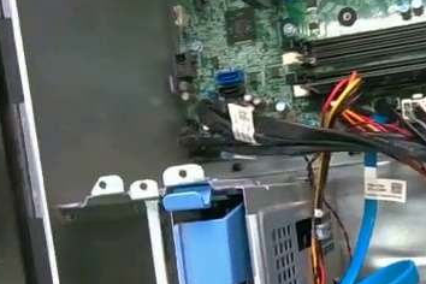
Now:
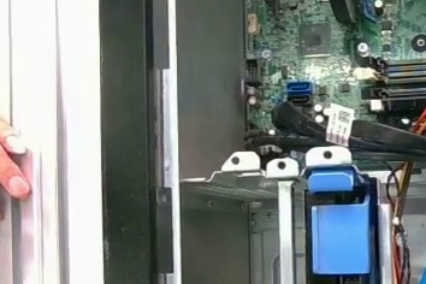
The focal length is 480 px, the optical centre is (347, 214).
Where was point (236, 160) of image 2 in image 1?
[103, 184]
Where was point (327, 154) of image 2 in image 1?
[182, 173]
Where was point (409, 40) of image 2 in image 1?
[335, 15]
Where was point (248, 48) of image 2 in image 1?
[178, 42]
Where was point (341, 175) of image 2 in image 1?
[191, 194]
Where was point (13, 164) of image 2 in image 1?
out of view
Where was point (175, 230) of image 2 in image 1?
[50, 257]
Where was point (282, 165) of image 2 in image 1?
[143, 186]
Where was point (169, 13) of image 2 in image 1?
[16, 46]
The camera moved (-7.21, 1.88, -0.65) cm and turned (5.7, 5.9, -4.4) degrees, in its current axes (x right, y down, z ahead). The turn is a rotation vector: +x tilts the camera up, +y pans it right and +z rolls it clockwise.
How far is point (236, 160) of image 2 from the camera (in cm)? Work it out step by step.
Match in image 1: (103, 184)
Lens distortion: small
Corrected for the turn = (103, 184) rotated by (-5.7, -5.9, 4.4) degrees = (40, 210)
Disparity in x = 40 − 236 = -196 px
Pixels from centre = 40 − 347 = -307 px
Depth = (focal length × move right − pixels from centre × move ahead) / disparity = (480 × (-7.21) − (-307) × (-0.65)) / (-196) = (-3460.8 − 199.55) / (-196) = -3660.35 / (-196) = 18.7 cm
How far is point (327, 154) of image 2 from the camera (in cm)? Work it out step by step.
Match in image 1: (182, 173)
Lens distortion: small
Corrected for the turn = (182, 173) rotated by (-5.7, -5.9, 4.4) degrees = (127, 205)
Disparity in x = 127 − 327 = -200 px
Pixels from centre = 127 − 347 = -220 px
Depth = (focal length × move right − pixels from centre × move ahead) / disparity = (480 × (-7.21) − (-220) × (-0.65)) / (-200) = (-3460.8 − 143) / (-200) = -3603.8 / (-200) = 18.0 cm
